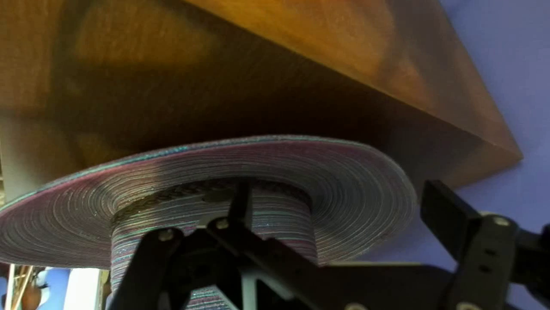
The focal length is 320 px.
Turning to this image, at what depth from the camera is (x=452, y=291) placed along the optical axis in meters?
0.07

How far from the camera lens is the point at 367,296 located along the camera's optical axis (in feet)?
0.26

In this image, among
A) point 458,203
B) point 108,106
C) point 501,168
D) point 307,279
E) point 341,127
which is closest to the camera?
point 307,279

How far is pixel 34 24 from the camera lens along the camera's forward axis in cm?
11.6

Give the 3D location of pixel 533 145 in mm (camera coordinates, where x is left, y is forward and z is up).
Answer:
(-253, 313, 12)

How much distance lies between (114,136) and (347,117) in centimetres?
13.7

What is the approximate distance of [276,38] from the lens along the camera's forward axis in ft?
0.46

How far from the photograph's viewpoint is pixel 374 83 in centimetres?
17.9

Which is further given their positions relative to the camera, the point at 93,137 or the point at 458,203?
the point at 93,137

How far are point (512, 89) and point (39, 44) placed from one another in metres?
0.41

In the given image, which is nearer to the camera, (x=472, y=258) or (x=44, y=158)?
(x=472, y=258)

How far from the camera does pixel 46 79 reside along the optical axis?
0.14 m

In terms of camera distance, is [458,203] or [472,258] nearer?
[472,258]

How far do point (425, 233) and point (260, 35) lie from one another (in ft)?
1.08

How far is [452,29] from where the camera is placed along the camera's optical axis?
0.40m

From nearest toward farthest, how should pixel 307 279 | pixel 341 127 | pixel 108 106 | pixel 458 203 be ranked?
pixel 307 279 → pixel 458 203 → pixel 108 106 → pixel 341 127

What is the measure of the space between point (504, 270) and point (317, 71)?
11.2 cm

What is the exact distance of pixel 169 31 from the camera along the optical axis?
0.418 feet

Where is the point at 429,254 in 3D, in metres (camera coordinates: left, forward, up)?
(-0.176, 0.364, -0.112)

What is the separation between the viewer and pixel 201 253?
111 millimetres

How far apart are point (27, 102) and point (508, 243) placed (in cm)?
20.3

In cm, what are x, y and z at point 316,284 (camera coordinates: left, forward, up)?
(-1.0, 7.7, -3.1)

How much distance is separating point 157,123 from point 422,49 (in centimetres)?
22.7
